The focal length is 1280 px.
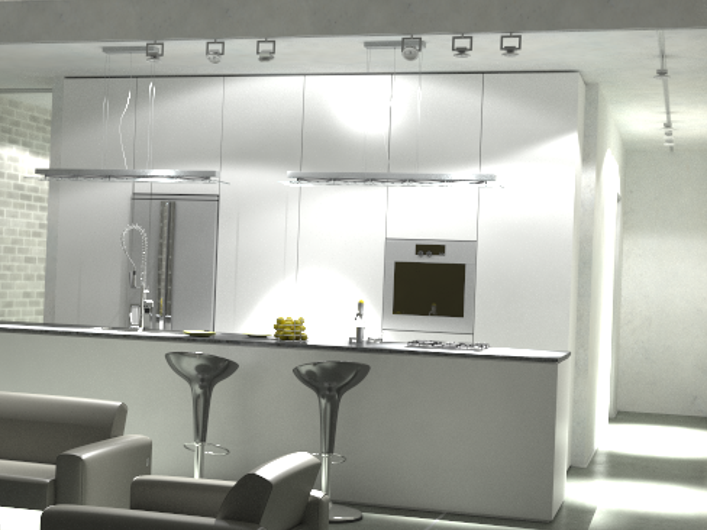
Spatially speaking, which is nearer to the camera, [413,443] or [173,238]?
[413,443]

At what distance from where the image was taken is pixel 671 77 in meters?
9.81

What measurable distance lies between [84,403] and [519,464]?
2.66m

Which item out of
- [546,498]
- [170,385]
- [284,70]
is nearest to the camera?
[546,498]

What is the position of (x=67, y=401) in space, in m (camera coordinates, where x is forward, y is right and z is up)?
(6.69, -1.51, -0.72)

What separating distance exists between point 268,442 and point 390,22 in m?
2.82

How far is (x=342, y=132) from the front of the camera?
10.0 meters

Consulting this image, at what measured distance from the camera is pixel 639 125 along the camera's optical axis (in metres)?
12.7

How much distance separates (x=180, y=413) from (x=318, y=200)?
2.45 metres

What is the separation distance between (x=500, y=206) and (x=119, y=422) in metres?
4.05

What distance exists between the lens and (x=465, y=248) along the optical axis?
32.0ft

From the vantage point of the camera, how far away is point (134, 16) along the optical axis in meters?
8.84

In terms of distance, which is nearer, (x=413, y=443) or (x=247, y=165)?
(x=413, y=443)

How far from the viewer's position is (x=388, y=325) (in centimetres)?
988

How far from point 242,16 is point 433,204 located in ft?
7.13

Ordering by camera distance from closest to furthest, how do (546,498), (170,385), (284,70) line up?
1. (546,498)
2. (170,385)
3. (284,70)

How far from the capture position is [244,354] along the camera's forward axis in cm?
817

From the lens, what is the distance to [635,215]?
592 inches

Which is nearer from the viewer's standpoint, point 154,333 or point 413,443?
point 413,443

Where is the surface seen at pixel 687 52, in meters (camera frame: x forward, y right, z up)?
(8.78, 2.22, 1.42)

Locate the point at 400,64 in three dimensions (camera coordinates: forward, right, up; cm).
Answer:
(956, 34, 148)

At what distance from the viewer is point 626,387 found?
15.0 meters

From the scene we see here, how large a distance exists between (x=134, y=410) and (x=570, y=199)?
3.57 m
